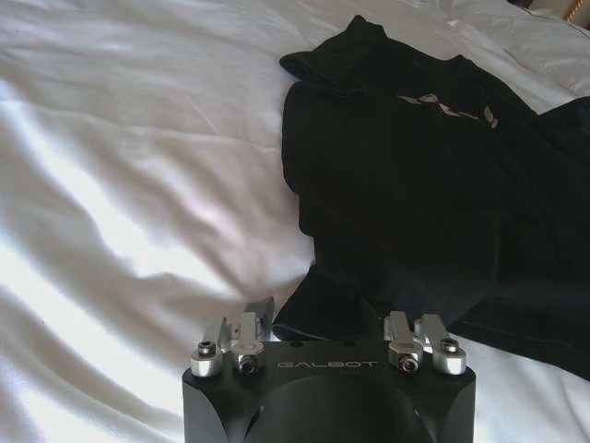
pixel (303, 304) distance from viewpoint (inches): 8.2
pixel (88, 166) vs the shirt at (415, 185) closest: pixel (88, 166)
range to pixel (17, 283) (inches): 6.8
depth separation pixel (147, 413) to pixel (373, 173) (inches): 6.5
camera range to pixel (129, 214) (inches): 8.7
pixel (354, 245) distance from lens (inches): 9.4
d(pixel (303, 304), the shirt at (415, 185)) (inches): 7.0
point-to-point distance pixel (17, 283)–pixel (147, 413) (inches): 3.5
